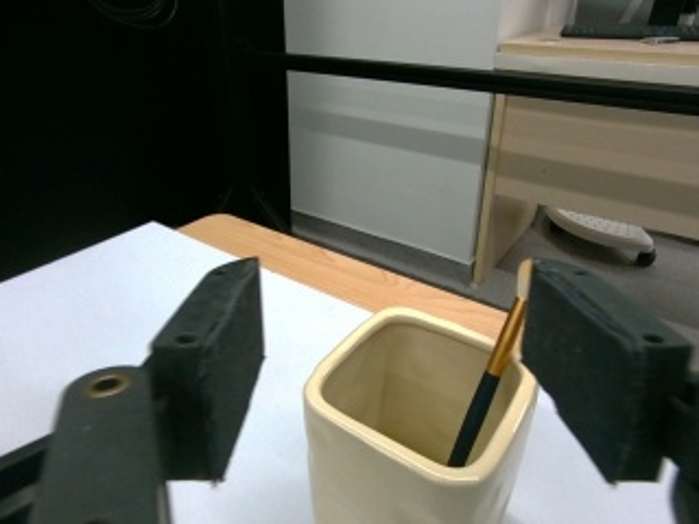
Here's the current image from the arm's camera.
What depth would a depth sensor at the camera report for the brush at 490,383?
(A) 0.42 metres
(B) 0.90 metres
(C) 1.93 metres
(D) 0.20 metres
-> (D) 0.20 metres
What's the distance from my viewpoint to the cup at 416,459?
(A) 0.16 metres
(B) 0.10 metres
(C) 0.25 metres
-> (A) 0.16 metres
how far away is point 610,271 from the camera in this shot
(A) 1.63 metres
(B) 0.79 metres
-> (A) 1.63 metres
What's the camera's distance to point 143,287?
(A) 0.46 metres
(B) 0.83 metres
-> (A) 0.46 metres
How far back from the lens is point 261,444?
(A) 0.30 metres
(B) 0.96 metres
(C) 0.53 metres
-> (A) 0.30 metres
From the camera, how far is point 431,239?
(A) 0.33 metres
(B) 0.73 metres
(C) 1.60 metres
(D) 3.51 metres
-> (C) 1.60 metres
